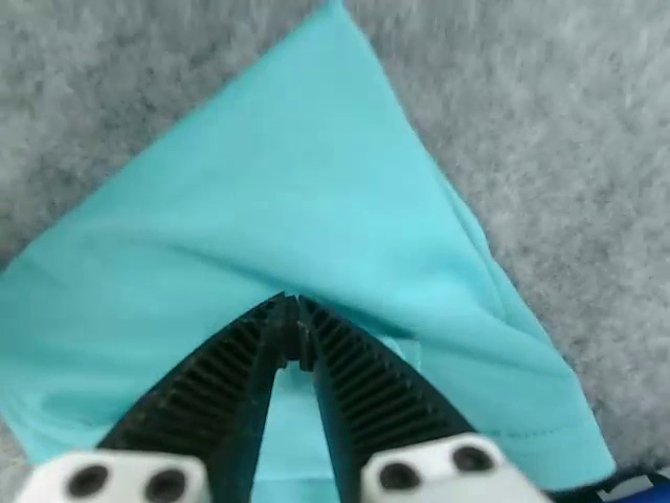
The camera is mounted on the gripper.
Input: What distance separates point 165,168 from the camera? Answer in a sentence.
Output: Looking through the camera, point 165,168 is about 13.5 cm away.
Input: In this picture, how far from the camera is point 84,118? Answer in a sentence.
Output: The depth of point 84,118 is 14.2 cm.
Input: How far is the teal shirt at 284,200 from me, looking through this camera? Answer in a sentence.
Output: Relative to the camera, the teal shirt at 284,200 sits at a depth of 13.8 cm.
Input: how far away is point 398,134 from the camera in this shot
Answer in a sentence.
Output: Looking through the camera, point 398,134 is about 13.8 cm away.
Input: nearer the camera? point 428,231 or point 432,415
Answer in a sentence.
Output: For point 428,231 versus point 432,415, closer to the camera is point 432,415.
